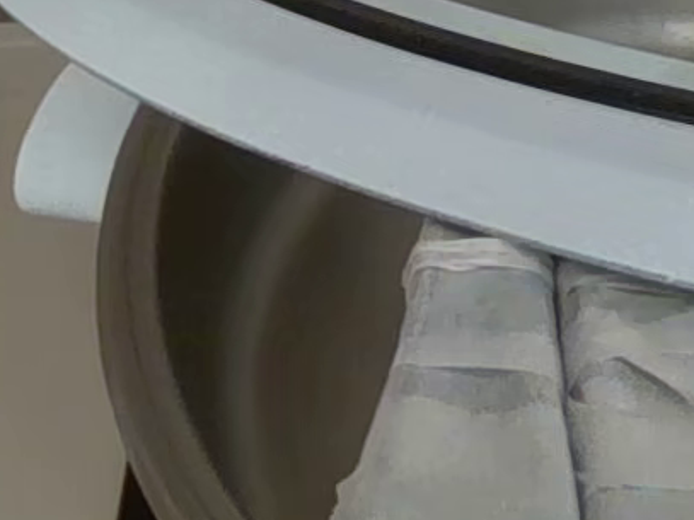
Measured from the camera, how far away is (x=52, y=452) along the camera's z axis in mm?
376

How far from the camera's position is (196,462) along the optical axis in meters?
0.242

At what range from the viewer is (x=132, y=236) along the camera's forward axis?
0.284 m

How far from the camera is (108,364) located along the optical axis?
0.256 meters

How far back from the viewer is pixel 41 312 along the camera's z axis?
41.2 centimetres

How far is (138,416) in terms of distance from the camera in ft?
0.805

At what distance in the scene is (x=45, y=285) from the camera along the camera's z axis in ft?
1.376

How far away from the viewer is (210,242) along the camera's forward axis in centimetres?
32.4
